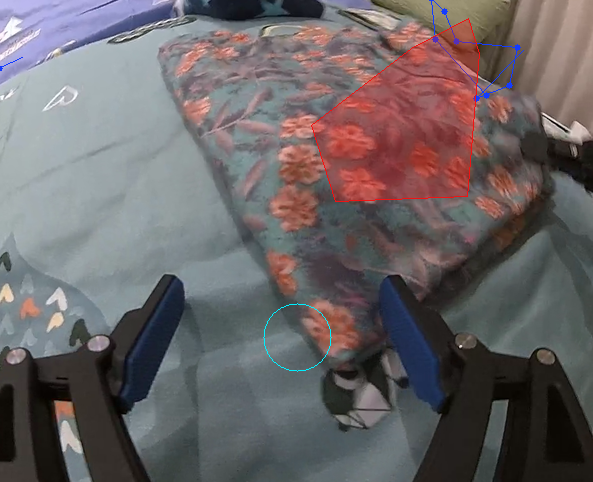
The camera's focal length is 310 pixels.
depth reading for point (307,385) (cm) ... 11
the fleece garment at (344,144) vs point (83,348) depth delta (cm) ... 6
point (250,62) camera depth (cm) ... 19
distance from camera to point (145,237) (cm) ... 14
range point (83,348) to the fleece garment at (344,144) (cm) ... 12
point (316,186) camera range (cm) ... 12
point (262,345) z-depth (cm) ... 11
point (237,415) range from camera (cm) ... 10
